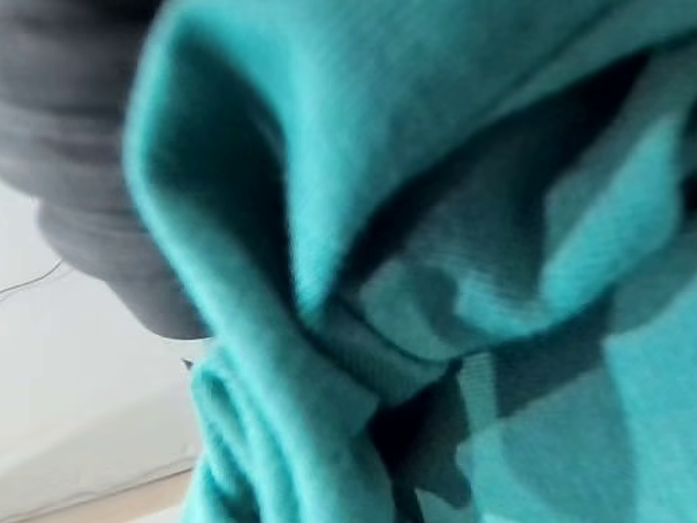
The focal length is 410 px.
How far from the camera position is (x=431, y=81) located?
0.05 m

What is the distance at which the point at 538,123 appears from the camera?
53 millimetres

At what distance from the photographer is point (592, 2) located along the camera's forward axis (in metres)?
0.05

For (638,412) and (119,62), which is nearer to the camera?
(638,412)

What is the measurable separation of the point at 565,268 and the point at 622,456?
2.6cm

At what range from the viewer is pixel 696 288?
48 millimetres

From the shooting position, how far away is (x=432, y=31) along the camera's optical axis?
4.6 cm

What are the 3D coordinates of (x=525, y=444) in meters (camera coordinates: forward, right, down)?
(0.055, 0.025, 0.026)

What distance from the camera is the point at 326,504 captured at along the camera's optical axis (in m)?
0.06

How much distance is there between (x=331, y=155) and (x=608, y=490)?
0.06m

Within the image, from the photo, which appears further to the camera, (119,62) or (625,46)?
(119,62)

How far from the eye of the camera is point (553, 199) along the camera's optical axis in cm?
5.3

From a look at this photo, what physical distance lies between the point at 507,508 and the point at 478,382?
0.02 metres

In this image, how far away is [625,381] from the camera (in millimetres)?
51

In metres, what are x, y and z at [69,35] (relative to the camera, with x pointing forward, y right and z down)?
(0.071, -0.046, -0.038)

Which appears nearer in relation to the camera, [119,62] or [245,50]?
[245,50]

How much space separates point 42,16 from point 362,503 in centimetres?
9.2

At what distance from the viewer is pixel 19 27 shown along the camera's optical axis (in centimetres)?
7.3

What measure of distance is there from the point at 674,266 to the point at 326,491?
0.06 meters

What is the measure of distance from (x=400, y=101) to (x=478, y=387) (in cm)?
4.2

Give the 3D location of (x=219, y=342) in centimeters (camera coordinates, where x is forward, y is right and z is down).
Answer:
(6.6, -2.1, 1.3)
